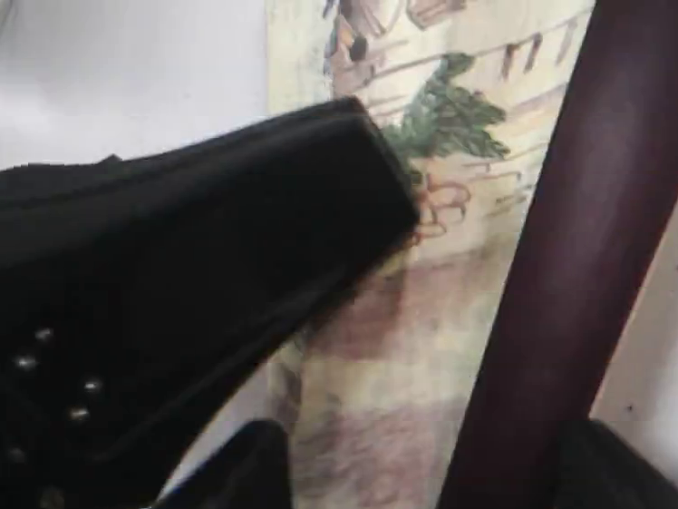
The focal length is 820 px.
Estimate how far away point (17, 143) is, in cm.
47.2
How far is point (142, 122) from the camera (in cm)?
32.0
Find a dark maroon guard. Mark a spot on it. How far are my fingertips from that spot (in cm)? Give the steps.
Where the fingertips would meet: pixel (415, 484), depth ≈ 12.1 cm
Dark maroon guard: pixel (663, 44), depth ≈ 11.9 cm
Forward = object depth - fingertip depth = 11.9 - 12.1 = -0.2 cm
Right of the fingertips ≈ 3.6 cm
Down from the fingertips ≈ -6.4 cm
Straight-line distance = sqrt(forward^2 + right^2 + down^2) = sqrt((-0.2)^2 + 3.6^2 + (-6.4)^2) = 7.3 cm
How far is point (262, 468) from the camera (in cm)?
10.0
